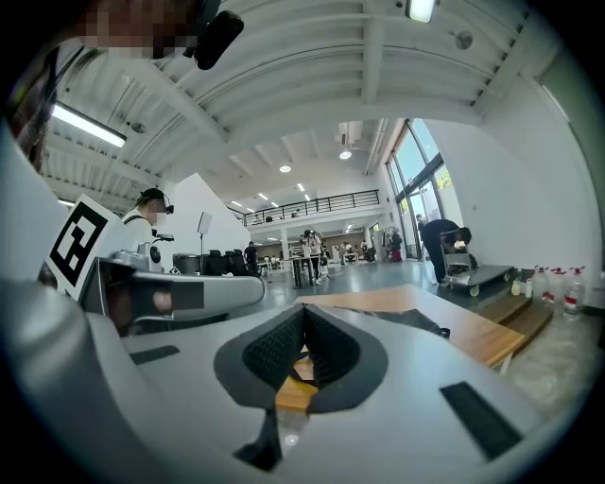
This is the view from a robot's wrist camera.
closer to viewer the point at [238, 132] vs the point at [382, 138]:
the point at [238, 132]
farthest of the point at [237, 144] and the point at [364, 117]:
the point at [237, 144]
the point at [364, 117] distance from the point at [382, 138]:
4.39 meters
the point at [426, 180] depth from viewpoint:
3.20 meters
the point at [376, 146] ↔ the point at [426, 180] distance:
2.64 meters
